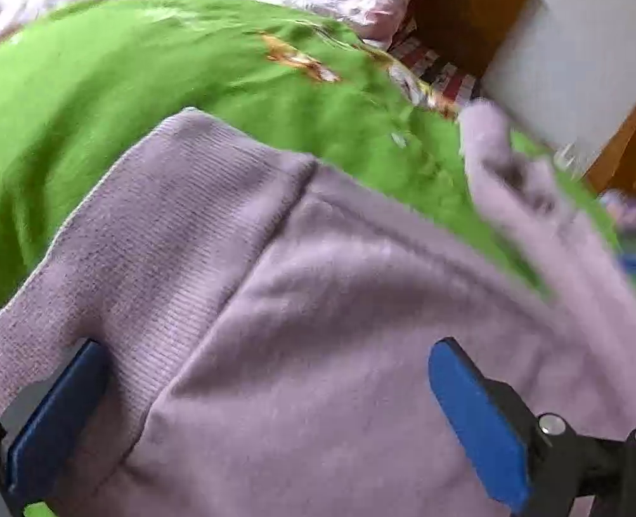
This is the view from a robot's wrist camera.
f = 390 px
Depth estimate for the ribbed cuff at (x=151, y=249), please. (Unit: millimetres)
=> approximately 111 mm
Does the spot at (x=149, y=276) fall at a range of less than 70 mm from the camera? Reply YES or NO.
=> NO
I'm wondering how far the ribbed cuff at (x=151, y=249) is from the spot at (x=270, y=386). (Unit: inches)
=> approximately 2 in
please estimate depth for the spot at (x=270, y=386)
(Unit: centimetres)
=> approximately 10 cm
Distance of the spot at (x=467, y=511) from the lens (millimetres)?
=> approximately 103 mm
